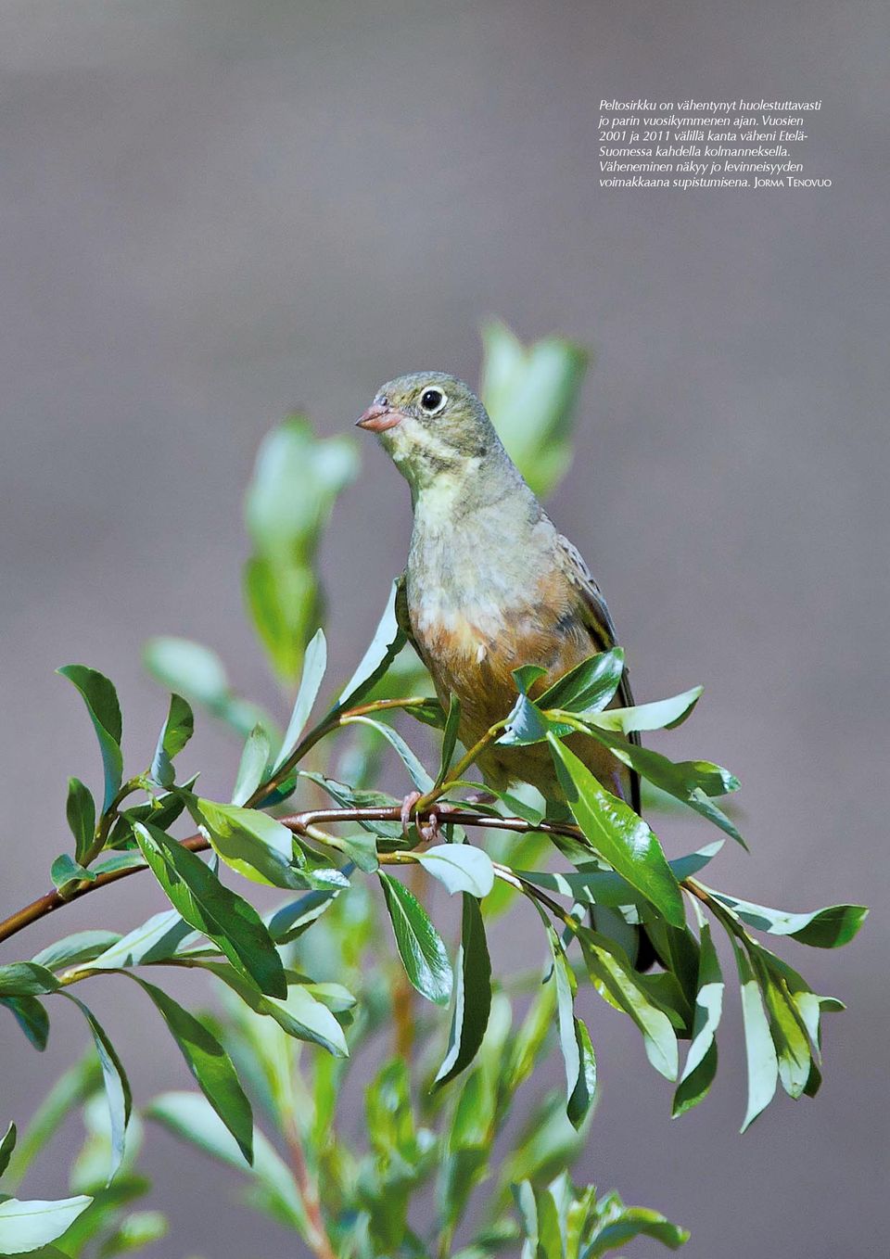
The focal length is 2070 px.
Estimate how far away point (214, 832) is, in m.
0.316
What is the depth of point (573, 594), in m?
0.487
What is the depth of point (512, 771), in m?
0.469
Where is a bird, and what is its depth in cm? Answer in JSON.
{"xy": [492, 583], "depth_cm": 47.3}
